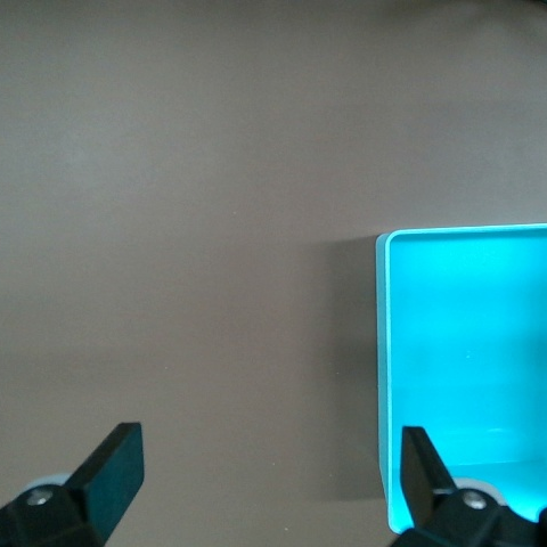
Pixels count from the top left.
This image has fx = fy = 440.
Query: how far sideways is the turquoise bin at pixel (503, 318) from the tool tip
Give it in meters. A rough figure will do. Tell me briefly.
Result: From here, 0.26 m right.
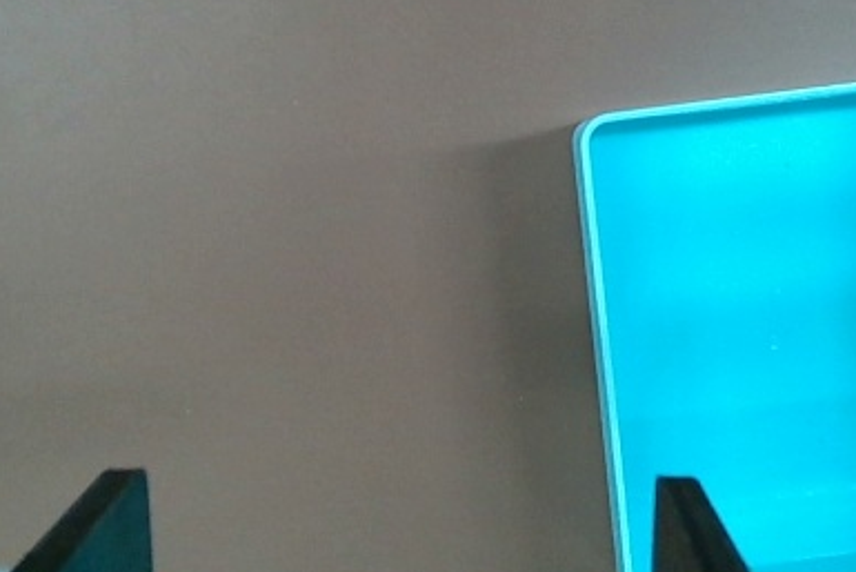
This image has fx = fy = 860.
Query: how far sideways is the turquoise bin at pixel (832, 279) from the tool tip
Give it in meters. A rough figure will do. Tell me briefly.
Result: From here, 0.24 m right.
